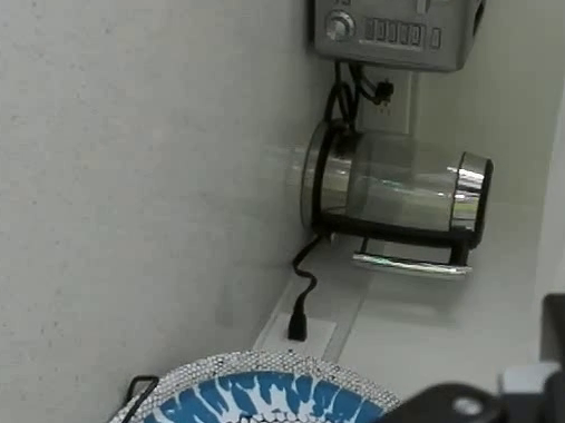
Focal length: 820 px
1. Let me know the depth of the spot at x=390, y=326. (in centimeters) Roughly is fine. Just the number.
110
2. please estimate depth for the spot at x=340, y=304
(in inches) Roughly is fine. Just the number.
44
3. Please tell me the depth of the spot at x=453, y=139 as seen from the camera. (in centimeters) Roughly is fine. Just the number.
131
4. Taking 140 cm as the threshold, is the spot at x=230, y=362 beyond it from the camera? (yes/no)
No
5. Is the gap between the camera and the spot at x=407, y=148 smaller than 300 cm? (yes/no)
Yes
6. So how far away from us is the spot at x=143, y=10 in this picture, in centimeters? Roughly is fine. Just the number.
62
